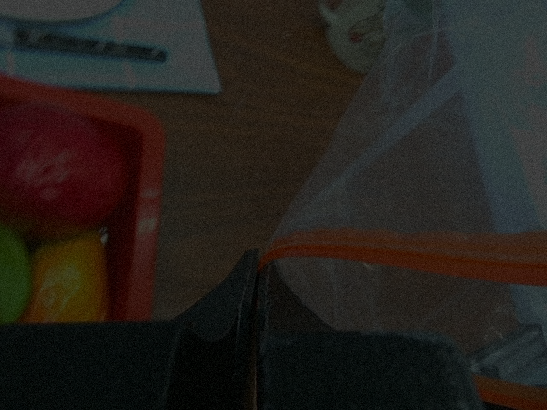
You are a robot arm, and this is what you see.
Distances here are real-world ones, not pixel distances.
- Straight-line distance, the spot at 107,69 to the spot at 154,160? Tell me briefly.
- Close to 0.129 m.
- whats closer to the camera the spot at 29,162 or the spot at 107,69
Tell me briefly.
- It looks like the spot at 29,162 is nearer.
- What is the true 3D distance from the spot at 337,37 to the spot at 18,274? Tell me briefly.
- About 0.444 m apart.
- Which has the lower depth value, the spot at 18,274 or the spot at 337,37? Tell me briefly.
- the spot at 18,274
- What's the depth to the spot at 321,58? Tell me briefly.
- That's 0.452 m.
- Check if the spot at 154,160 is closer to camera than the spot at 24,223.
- no
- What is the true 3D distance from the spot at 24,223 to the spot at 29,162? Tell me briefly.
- It's about 0.036 m.
